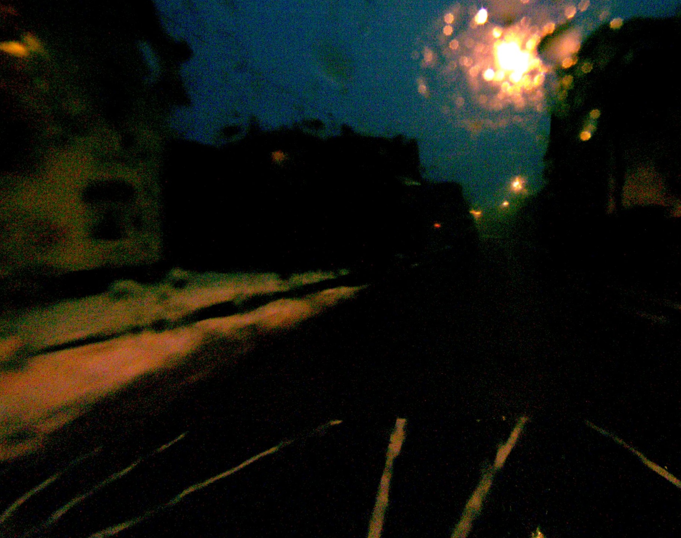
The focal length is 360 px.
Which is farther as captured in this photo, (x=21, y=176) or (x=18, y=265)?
(x=18, y=265)

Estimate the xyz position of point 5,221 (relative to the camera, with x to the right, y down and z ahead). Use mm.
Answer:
(-5446, -856, 7037)

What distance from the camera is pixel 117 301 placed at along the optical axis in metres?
8.20

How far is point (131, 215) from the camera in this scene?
400 inches

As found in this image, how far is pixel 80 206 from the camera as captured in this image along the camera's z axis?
8515 mm

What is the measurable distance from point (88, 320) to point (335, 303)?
4.43 metres

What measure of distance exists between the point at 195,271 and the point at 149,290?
168 inches

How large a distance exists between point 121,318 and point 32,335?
105 centimetres

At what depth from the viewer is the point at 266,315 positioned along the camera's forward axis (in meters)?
6.95

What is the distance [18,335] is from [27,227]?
7.93 feet

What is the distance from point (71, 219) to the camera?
8335mm

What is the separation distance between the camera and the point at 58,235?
26.5 feet

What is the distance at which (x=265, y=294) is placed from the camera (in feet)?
31.3

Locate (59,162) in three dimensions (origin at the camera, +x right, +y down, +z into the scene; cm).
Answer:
(-532, -213, 792)

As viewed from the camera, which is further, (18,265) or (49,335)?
(18,265)

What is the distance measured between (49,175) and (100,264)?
87.8 inches

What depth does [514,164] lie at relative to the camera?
1479 mm

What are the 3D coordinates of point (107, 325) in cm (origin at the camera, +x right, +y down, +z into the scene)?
(-349, 83, 641)

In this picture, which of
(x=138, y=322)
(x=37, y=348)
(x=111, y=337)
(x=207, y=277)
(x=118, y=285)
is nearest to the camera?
(x=37, y=348)

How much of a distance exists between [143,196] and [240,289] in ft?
12.0

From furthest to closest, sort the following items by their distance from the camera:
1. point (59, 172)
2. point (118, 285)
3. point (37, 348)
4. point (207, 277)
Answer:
point (207, 277), point (118, 285), point (59, 172), point (37, 348)

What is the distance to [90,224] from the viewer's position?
8.87 m

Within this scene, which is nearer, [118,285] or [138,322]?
[138,322]
